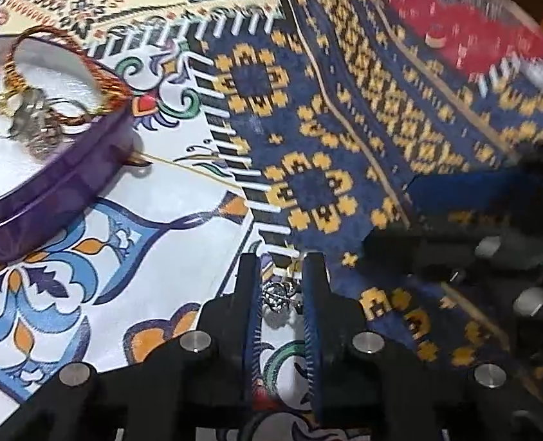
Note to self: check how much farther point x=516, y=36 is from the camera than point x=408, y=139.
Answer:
By about 31 mm.
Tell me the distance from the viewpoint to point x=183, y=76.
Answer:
It's roughly 184 mm from the lens.
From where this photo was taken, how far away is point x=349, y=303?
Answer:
Estimated at 98 mm.
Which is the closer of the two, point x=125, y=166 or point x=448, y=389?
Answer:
That's point x=448, y=389.
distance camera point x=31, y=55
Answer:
It's about 142 mm away.
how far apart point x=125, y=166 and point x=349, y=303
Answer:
Roughly 112 mm.
